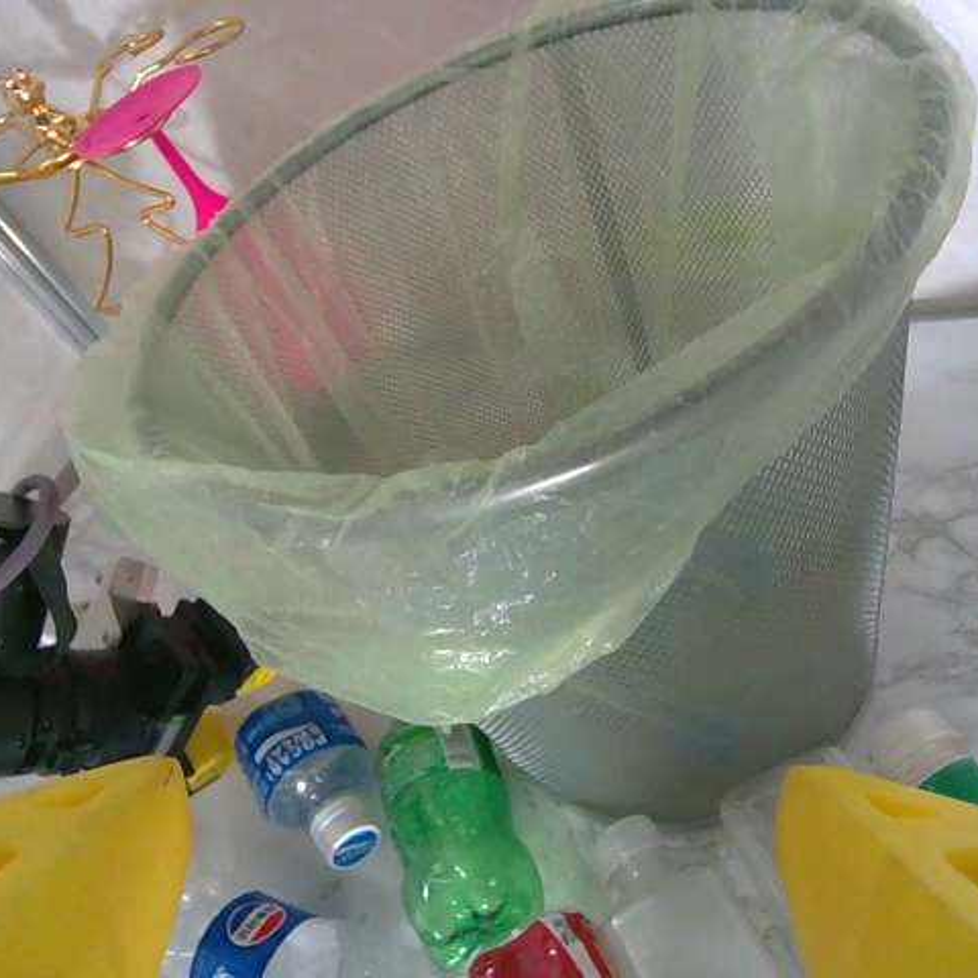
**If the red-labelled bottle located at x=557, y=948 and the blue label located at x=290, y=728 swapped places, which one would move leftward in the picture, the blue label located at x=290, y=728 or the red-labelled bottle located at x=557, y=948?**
the red-labelled bottle

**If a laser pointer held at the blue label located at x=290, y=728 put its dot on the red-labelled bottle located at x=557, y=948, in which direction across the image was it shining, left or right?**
right

